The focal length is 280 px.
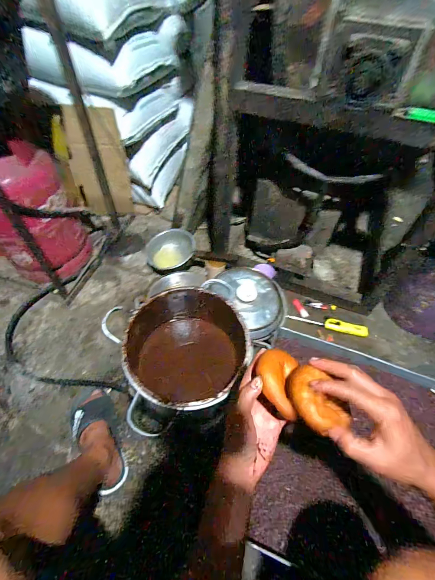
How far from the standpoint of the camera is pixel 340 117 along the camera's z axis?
72.4cm

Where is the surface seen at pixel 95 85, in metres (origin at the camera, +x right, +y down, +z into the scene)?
(-0.396, -0.664, 0.905)

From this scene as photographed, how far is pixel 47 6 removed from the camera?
2.377ft

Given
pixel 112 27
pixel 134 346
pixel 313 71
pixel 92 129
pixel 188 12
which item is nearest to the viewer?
pixel 134 346

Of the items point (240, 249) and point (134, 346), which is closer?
point (134, 346)

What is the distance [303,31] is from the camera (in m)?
0.64

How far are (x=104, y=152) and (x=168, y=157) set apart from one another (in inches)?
11.74

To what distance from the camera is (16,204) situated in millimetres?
806

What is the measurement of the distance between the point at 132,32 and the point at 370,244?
1.18 meters

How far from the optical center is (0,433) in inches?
29.86

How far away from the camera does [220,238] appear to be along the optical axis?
1.10 m

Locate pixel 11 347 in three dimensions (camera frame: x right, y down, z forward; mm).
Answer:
(-669, 185, 906)

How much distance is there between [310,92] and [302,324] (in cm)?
69.7

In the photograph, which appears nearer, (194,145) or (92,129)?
(194,145)

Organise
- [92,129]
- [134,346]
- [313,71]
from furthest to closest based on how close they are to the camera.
1. [92,129]
2. [313,71]
3. [134,346]

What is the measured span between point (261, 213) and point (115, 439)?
33.70 inches

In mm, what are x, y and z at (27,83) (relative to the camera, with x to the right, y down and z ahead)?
(-532, -578, 782)

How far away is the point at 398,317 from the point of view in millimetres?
981

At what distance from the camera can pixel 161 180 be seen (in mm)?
1248

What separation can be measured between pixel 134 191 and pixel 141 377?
0.90 m

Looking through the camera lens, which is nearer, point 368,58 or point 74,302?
point 368,58

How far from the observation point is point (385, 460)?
284mm

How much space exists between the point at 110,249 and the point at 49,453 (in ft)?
2.48
